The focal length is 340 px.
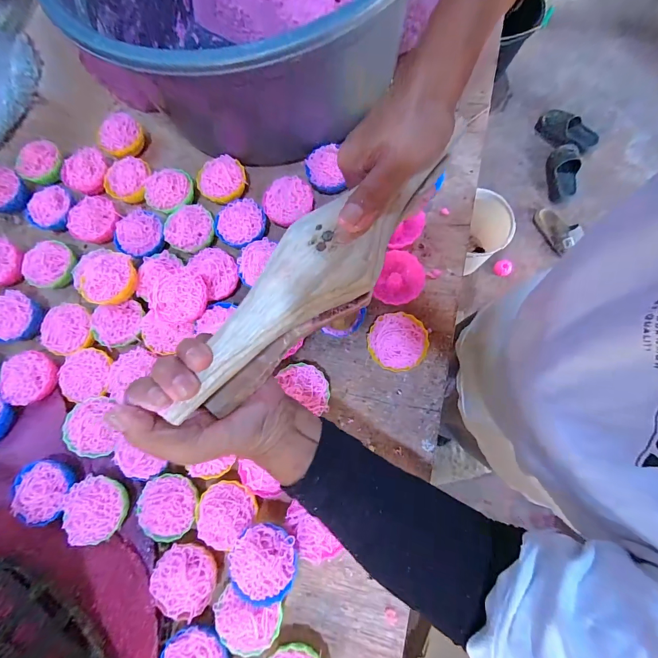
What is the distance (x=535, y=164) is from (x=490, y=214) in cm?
29.4

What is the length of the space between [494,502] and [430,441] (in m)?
0.94

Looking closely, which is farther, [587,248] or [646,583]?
[587,248]

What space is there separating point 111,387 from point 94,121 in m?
0.41

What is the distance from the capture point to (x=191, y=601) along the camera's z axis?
313mm

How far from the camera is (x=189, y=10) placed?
49.7cm

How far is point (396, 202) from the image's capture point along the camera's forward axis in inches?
9.12

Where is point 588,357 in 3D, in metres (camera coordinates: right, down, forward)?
(0.179, 0.020, 0.233)

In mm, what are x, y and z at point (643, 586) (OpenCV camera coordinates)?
(158, 130, 170)

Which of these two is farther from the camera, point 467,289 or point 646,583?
point 467,289

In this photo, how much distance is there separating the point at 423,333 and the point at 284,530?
231 mm

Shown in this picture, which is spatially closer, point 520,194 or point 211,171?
point 211,171

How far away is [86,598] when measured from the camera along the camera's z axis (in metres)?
0.33

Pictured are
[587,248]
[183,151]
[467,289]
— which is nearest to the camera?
[587,248]

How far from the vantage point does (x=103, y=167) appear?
1.433 ft

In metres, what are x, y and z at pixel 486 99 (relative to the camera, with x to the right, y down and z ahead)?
(0.202, -0.295, 0.434)

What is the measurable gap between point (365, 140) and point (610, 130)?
156.3cm

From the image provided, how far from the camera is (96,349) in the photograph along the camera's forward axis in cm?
38.3

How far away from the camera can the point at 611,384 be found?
21.7cm

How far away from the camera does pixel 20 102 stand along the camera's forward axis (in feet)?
1.61

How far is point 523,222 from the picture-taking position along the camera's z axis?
4.162ft

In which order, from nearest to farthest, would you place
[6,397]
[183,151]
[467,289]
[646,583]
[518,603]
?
1. [646,583]
2. [518,603]
3. [6,397]
4. [183,151]
5. [467,289]

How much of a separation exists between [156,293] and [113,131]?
258 mm
